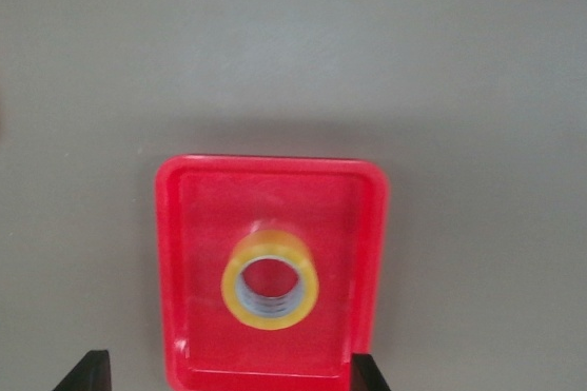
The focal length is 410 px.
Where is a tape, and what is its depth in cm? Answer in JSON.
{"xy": [270, 279], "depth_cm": 53.0}
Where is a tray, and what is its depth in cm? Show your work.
Position in the image: (184, 277)
Endpoints: (159, 276), (377, 283)
Apparent span = √((377 − 159)² + (283 − 276)²) = 218 px
Physical span ≈ 27.0 cm
Distance from the camera = focal length × physical span ÷ apparent span = 410 × 27.0 ÷ 218 = 50.8 cm
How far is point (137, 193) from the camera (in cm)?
50.4
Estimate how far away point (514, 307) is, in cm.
52.7
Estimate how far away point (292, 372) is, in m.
0.57
